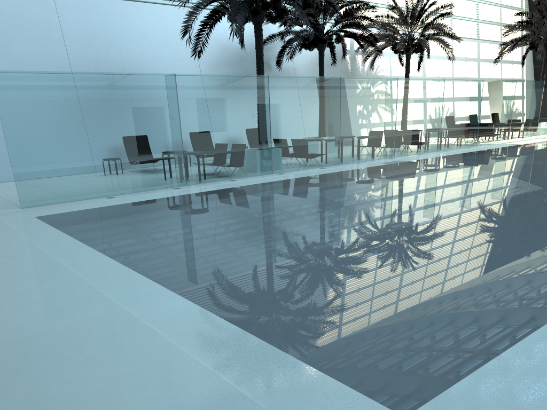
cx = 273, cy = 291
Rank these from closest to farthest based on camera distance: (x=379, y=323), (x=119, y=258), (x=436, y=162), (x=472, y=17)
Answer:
(x=379, y=323), (x=119, y=258), (x=436, y=162), (x=472, y=17)

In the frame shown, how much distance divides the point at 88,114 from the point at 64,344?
8.14 metres

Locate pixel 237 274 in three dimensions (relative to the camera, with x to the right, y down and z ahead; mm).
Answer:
(-400, -191, 5243)

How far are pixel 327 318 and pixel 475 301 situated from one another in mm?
1395

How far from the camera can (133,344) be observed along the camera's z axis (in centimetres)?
362

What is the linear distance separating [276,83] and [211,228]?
7394 millimetres

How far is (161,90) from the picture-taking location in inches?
434

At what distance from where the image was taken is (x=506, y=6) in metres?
32.3

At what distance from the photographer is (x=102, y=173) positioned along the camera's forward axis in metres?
10.7

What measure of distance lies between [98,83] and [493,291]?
9.35 meters

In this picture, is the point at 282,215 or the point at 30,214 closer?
the point at 282,215

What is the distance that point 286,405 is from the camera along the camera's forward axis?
2.81m

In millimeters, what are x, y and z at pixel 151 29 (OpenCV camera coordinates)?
(-4523, -9713, 17256)

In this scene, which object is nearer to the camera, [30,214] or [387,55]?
[30,214]

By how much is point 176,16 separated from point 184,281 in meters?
16.7

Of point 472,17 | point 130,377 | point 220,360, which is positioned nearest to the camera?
point 130,377

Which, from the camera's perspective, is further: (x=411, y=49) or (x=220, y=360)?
(x=411, y=49)

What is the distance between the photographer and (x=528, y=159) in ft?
49.1

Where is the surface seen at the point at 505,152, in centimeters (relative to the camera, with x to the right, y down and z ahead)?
(870, -522, 1745)

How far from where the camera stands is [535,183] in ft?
33.8

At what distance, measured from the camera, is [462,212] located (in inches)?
308

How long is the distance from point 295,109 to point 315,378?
12051 millimetres

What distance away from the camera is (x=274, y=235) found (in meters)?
6.90
